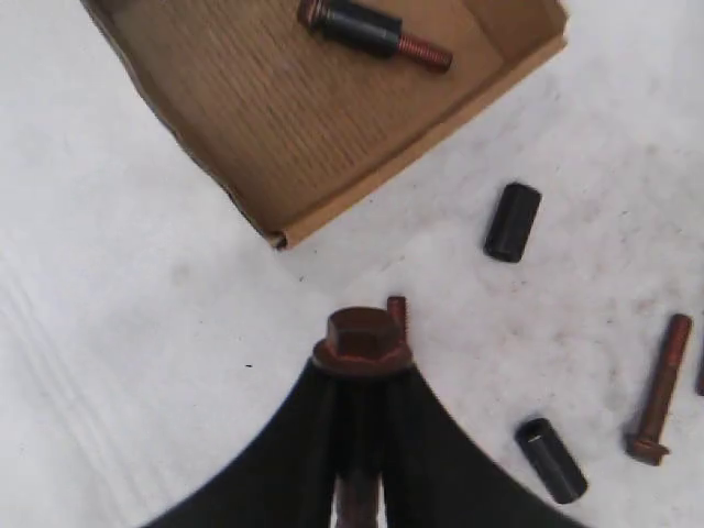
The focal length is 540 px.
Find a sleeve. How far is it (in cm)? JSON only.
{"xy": [514, 222], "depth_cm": 25.0}
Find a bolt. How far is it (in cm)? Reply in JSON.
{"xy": [363, 337], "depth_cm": 10.1}
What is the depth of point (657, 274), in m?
0.278
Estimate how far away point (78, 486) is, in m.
0.219
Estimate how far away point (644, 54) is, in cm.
29.1
